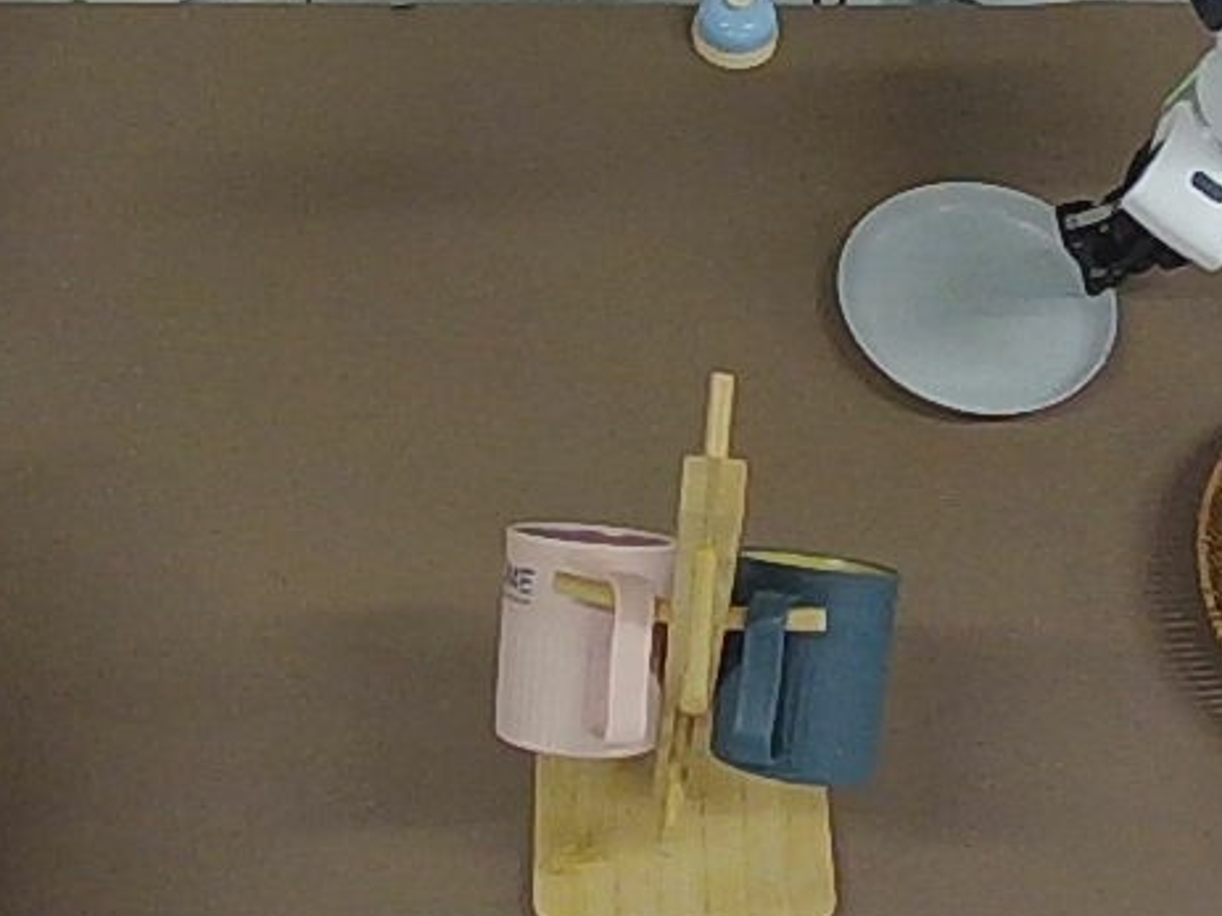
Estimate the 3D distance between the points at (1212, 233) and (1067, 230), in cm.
13.3
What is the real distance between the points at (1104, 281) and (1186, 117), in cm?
19.7
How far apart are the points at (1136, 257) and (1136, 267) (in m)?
0.033
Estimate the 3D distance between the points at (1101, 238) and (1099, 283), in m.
0.036
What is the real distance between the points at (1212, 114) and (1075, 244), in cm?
14.9
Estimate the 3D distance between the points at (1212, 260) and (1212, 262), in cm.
0.1
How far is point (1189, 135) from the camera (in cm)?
89.1
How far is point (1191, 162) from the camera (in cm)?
88.9
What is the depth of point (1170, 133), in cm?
89.6
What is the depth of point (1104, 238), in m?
1.055
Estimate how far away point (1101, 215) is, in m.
0.999
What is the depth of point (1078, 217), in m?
1.006
